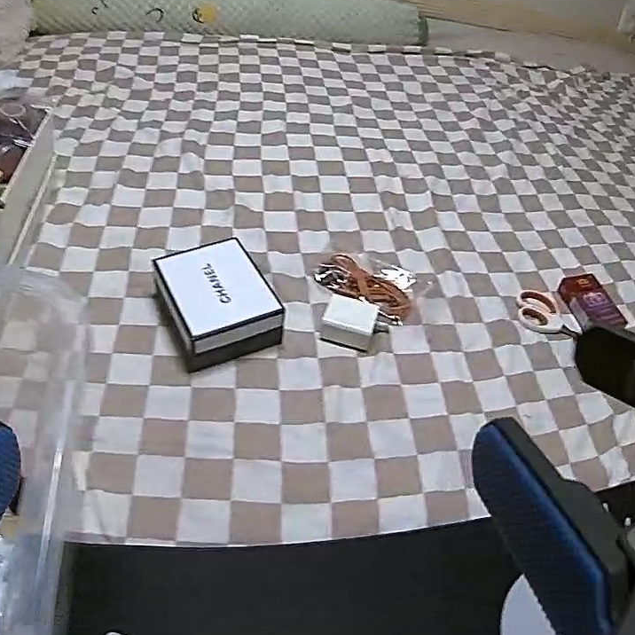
the white Chanel box located at (224, 310) z distance from camera (cm): 48.3
width of the white Chanel box located at (224, 310) in scene (cm): 9.8
